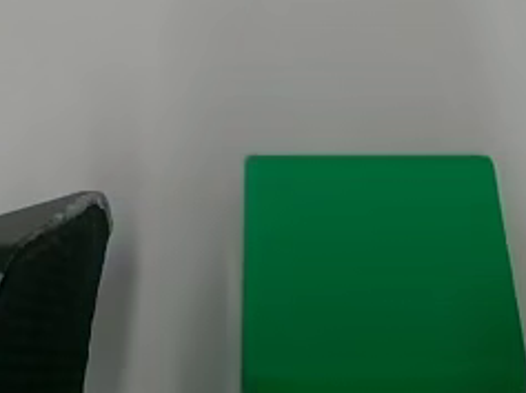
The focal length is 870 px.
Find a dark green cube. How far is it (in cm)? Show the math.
Position in the image: (378, 305)
Endpoints: (243, 311), (518, 311)
Size in pixels = 518 - 243 = 275 px
Physical size ≈ 2.7 cm
Depth = focal length · physical size / size in pixels = 870 · 2.7 / 275 = 8.5 cm
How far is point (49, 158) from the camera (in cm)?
12.6
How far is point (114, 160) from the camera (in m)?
0.126
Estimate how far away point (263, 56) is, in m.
0.140
